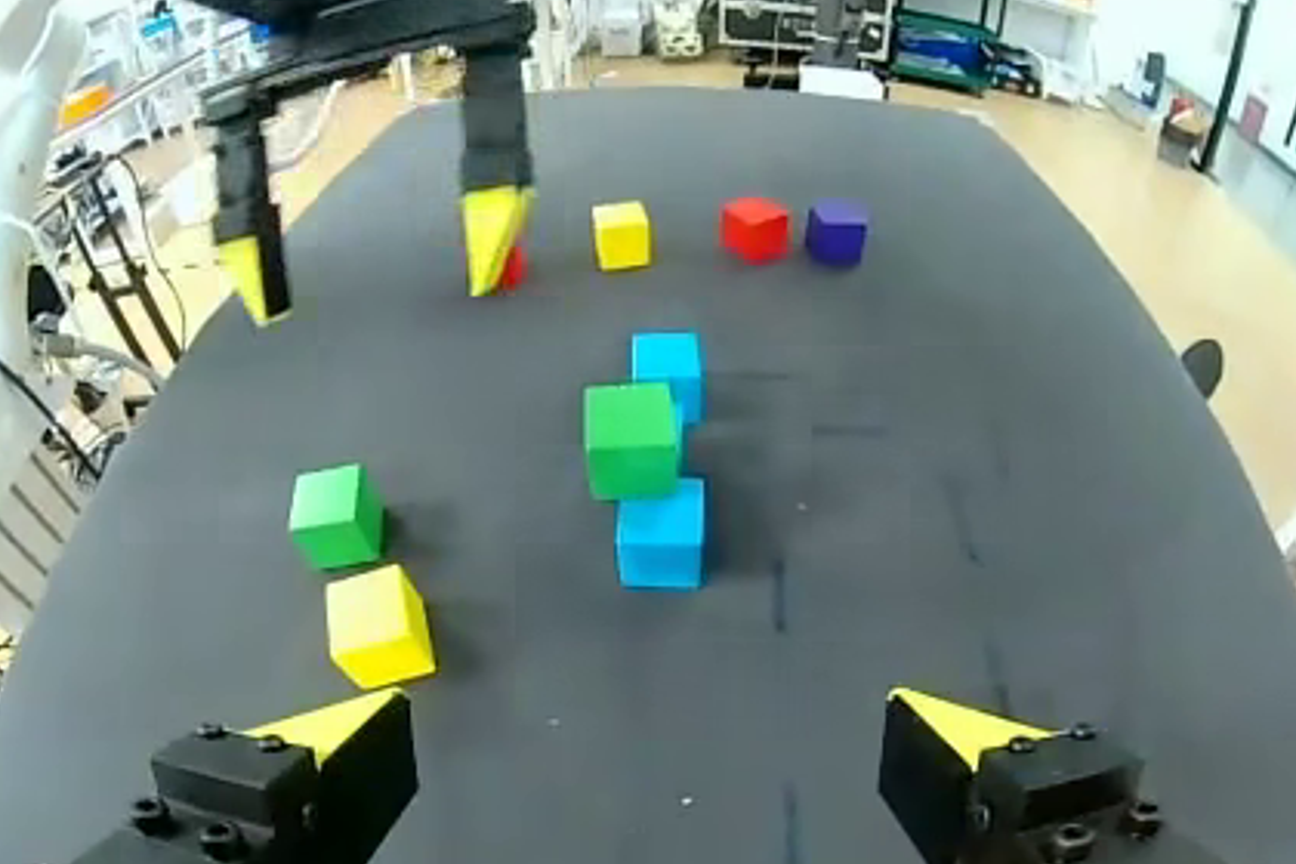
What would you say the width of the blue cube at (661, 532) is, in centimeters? My estimate is 3.0 centimeters.
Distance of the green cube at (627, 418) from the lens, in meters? I'd estimate 0.220 meters.
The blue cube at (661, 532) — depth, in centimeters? About 22.5 centimeters.
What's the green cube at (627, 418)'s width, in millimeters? 31 millimeters wide.
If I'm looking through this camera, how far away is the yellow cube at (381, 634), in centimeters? Approximately 19.7 centimeters.
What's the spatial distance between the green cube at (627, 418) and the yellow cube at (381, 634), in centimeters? About 11.1 centimeters, straight-line.
